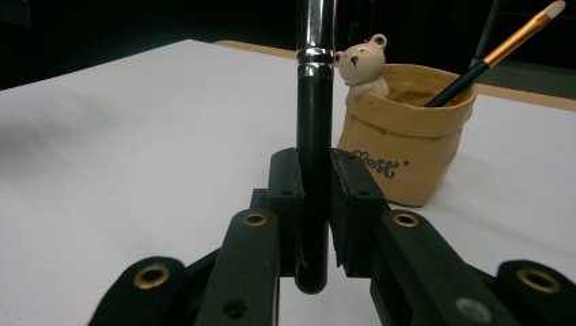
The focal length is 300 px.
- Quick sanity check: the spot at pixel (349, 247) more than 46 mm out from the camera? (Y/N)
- Y
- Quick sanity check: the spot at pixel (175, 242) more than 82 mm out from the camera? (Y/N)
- Y
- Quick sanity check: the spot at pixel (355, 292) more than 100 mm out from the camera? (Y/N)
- Y
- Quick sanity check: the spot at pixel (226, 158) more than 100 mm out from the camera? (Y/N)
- Y
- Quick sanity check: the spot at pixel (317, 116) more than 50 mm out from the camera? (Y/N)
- Y
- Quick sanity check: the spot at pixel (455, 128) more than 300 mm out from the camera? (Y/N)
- N
